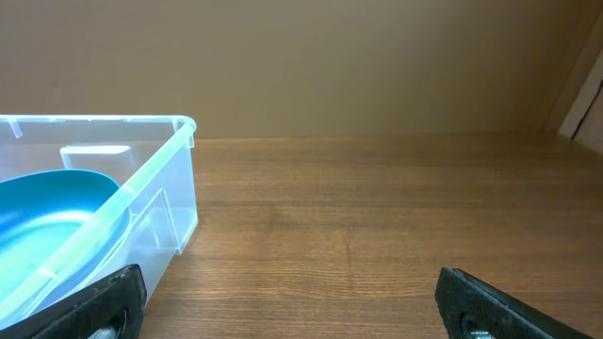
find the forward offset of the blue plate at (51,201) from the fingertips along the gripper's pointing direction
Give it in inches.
About 9.2 in.
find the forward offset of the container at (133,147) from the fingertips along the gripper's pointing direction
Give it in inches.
About 11.2 in.
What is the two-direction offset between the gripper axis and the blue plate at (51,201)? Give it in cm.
Left by 29.3 cm, down by 11.2 cm.
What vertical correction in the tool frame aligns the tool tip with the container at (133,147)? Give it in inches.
Down by 2.5 in.
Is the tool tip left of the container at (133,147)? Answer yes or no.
No.
